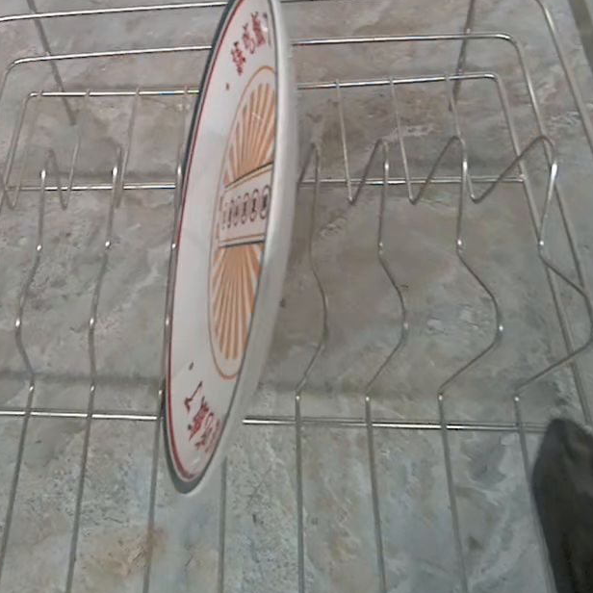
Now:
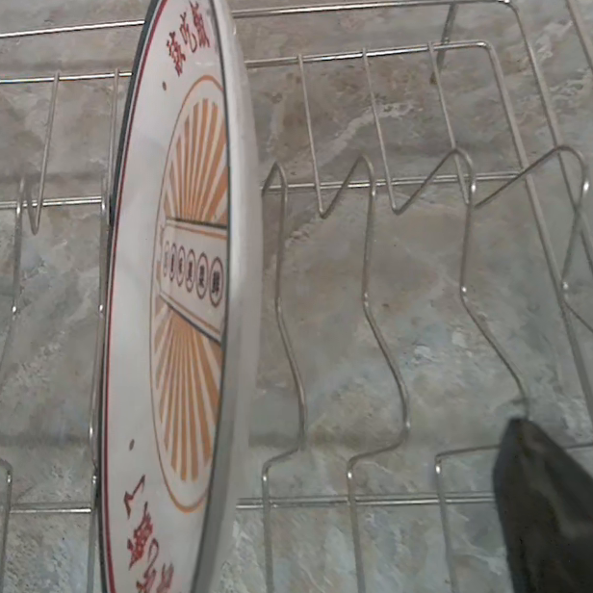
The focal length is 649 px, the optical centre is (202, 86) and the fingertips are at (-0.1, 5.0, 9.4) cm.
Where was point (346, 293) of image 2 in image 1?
[370, 274]
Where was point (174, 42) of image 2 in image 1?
[237, 50]
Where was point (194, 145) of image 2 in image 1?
[250, 122]
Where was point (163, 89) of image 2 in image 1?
[226, 88]
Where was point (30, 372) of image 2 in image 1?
[106, 324]
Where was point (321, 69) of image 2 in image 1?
[355, 96]
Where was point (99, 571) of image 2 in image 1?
[160, 473]
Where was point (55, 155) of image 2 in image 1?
[131, 156]
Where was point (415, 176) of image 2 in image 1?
[429, 176]
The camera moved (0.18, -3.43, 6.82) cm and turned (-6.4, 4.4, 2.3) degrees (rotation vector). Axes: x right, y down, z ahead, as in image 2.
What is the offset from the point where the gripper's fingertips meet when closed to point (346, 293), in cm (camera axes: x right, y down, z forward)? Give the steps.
In image 1: (370, 274)
Lens distortion: small
Corrected for the turn = (370, 274) rotated by (6.4, -4.4, -2.3) degrees = (320, 190)
Shift in y = 190 - 293 = -103 px
Pixels from centre = 190 - 86 = 104 px
Depth = (focal length × move down - pixels from centre × move ahead) / shift = (649 × (-3.43) - 104 × 6.82) / (-103) = (-2226.07 - 709.28) / (-103) = -2935.35 / (-103) = 28.5 cm
Right of the camera ≈ 6.3 cm
Down from the camera ≈ 8.5 cm
Offset = (right, down, depth) - fingertips = (6.3, 8.5, 28.5) - (-0.1, 5.0, 9.4) = (6.4, 3.5, 19.1) cm
Between the fingers? no
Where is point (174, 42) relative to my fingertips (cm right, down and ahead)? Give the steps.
In image 1: (237, 50)
Lens distortion: small
Corrected for the turn = (237, 50) rotated by (6.4, -4.4, -2.3) degrees = (184, -24)
Shift in y = -24 - 42 = -66 px
Pixels from centre = -24 - 86 = -110 px
Depth = (focal length × move down - pixels from centre × move ahead) / shift = (649 × (-3.43) - (-110) × 6.82) / (-66) = (-2226.07 - (-750.2)) / (-66) = -1475.87 / (-66) = 22.4 cm
Right of the camera = (x - centre x) × depth / focal length = (174 - 202) × 22.4 / 649 = -1.0 cm
Down from the camera = (y - centre y) × depth / focal length = (42 - 86) × 22.4 / 649 = -1.5 cm
Offset = (right, down, depth) - fingertips = (-1.0, -1.5, 22.4) - (-0.1, 5.0, 9.4) = (-0.9, -6.5, 13.0) cm
Between the fingers? no
